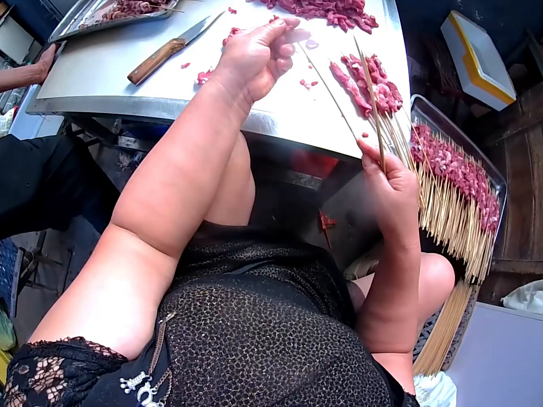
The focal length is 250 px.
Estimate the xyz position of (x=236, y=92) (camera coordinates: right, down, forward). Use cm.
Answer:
(-3.6, -12.0, 24.5)

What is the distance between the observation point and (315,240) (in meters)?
0.839

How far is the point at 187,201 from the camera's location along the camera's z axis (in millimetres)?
248

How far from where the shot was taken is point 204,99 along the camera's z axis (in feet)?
0.774

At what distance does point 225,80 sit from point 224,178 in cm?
11.5

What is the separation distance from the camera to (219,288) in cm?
24.0

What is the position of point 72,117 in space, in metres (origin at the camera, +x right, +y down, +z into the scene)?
(-0.635, -0.287, 0.575)

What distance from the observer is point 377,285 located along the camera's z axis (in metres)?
0.311

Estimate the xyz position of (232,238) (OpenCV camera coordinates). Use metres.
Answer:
(-0.059, 0.055, 0.377)

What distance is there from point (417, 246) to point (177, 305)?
285 mm

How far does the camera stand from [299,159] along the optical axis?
0.737 metres

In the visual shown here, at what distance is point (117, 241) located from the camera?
0.686ft

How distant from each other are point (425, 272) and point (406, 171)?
193 millimetres

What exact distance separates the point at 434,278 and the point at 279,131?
1.139ft

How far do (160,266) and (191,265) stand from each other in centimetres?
9.9

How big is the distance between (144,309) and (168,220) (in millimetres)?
95

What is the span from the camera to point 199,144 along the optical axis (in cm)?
24.3

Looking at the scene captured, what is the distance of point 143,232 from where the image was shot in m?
0.230
